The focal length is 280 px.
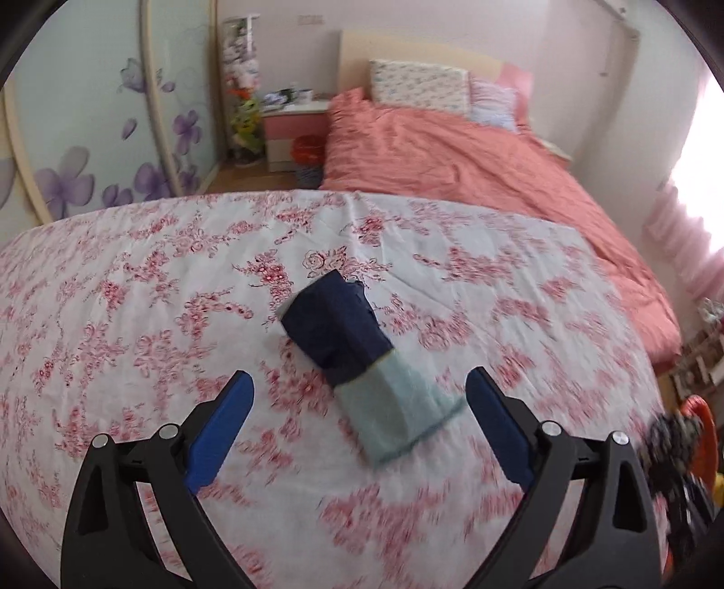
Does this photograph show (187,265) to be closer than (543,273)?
Yes

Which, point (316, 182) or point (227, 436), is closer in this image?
point (227, 436)

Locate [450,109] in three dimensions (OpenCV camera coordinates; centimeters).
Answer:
(58.7, -123.1, 148.0)

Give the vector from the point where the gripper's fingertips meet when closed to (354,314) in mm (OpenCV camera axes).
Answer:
(-3, -25, 17)

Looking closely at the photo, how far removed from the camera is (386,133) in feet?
3.710

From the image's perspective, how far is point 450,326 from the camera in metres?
0.191

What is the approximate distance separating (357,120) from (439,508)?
4.778 feet

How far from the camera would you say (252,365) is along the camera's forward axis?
0.524 ft

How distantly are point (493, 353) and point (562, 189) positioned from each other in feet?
4.674

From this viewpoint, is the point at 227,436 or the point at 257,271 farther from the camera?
the point at 257,271

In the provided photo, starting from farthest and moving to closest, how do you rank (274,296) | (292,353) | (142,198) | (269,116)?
(269,116) > (142,198) > (274,296) > (292,353)

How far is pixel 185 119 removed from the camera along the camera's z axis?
1.164m

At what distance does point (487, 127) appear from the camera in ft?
4.828

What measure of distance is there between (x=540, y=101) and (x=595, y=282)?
100.11 inches

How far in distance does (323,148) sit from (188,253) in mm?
1524

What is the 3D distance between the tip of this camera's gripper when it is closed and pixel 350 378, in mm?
16

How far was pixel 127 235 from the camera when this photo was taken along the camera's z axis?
0.226 metres

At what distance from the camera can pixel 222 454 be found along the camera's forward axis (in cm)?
7.4

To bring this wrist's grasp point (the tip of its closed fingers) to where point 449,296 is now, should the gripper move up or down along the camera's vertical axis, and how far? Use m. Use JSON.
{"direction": "up", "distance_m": 0.035}

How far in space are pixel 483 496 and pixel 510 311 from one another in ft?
0.470

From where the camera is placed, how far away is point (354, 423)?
5.54 inches

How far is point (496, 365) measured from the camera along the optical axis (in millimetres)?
173

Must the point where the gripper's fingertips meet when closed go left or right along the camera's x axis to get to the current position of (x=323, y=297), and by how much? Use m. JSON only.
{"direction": "left", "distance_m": 0.020}

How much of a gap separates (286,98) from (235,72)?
0.423m

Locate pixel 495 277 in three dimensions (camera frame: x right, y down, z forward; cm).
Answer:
(11.8, -1.6, 22.7)

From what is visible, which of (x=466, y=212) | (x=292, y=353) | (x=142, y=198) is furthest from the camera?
(x=142, y=198)

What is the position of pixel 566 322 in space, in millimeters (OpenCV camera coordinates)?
(187, 24, 203)
